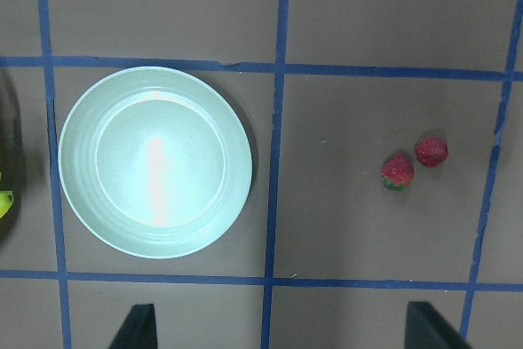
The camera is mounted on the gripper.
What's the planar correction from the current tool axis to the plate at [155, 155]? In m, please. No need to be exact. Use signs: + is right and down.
[-0.12, -0.04]
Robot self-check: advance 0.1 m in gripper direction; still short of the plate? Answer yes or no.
Yes.
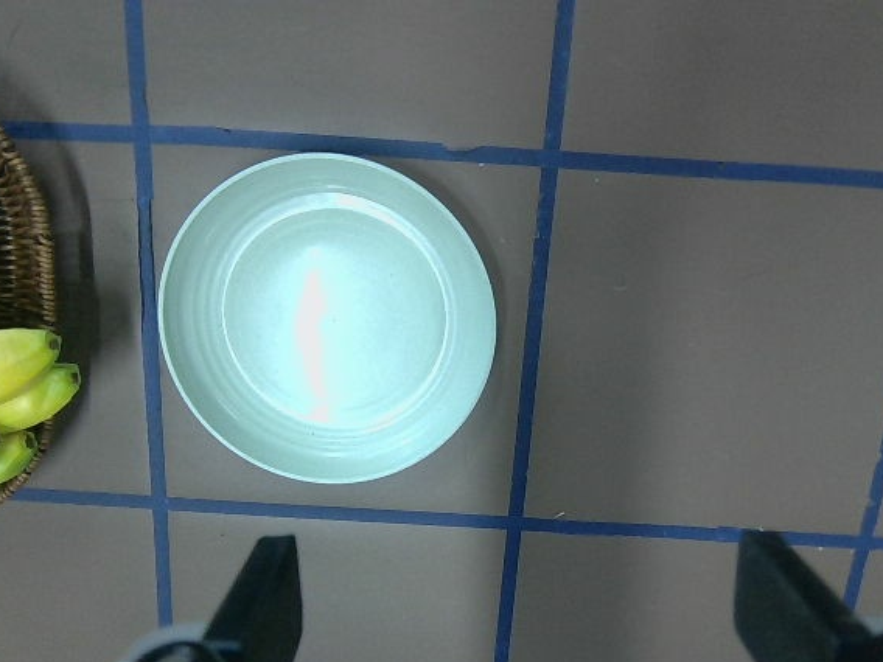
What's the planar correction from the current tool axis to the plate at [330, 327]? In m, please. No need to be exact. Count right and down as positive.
[-0.10, -0.01]
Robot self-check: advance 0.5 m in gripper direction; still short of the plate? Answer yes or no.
No.
